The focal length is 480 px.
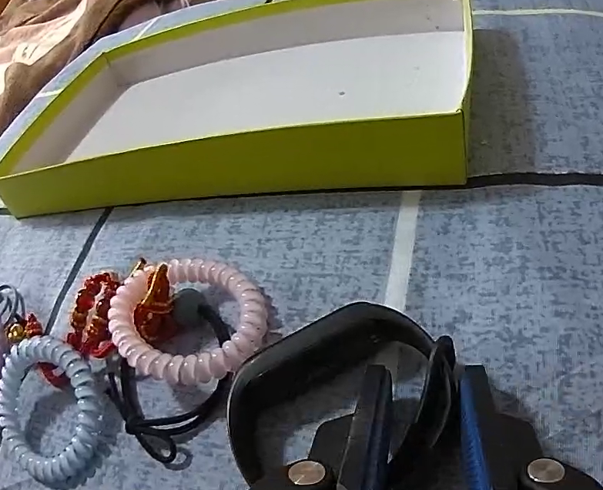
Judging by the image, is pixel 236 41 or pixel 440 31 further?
pixel 236 41

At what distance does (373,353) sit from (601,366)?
66 millimetres

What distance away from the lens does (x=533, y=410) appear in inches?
4.27

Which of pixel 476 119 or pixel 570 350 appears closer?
pixel 570 350

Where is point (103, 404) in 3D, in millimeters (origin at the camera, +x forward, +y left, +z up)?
(150, 72, -53)

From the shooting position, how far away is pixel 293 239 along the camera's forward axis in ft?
0.585

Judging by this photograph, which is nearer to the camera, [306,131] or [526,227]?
[526,227]

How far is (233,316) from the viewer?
0.534 feet

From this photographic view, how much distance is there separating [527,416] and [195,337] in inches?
4.38

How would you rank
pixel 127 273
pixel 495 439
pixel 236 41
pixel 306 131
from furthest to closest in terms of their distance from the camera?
pixel 236 41 → pixel 127 273 → pixel 306 131 → pixel 495 439

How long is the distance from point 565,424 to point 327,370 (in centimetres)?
6.9

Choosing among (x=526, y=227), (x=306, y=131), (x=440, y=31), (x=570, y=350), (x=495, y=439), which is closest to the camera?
(x=495, y=439)

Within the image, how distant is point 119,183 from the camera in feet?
0.705

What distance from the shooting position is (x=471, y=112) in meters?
0.199

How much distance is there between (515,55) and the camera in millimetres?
222

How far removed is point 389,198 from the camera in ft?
0.580

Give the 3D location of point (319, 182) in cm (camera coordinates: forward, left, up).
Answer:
(18.4, -0.7, 2.4)

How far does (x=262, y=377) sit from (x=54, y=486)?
9.6 centimetres

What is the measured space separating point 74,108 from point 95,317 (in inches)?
8.69

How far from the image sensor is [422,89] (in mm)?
218

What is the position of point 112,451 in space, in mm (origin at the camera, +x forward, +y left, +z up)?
(142, 68, -67)

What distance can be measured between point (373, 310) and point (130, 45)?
308mm

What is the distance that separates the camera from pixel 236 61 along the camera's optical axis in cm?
30.7
